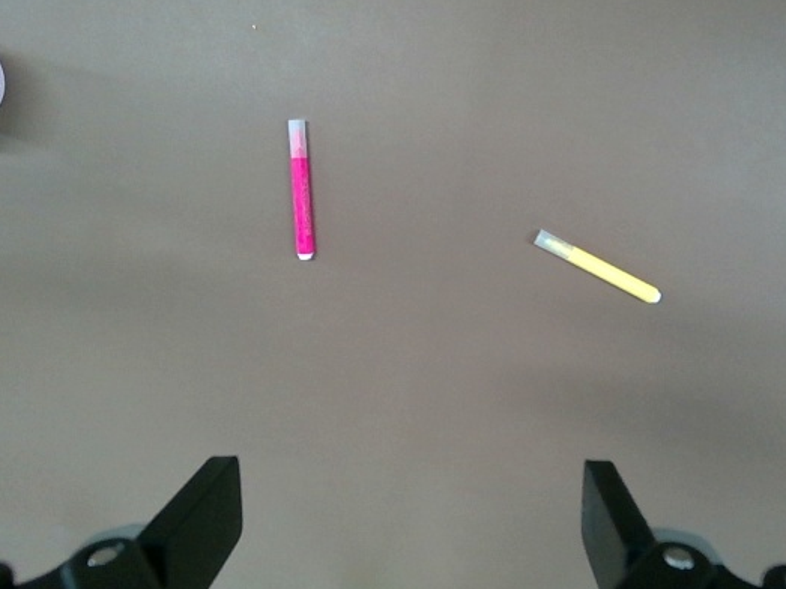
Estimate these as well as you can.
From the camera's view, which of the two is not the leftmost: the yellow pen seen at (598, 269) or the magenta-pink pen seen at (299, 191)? the yellow pen
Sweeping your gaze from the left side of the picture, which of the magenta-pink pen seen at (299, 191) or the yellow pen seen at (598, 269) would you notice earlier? the magenta-pink pen
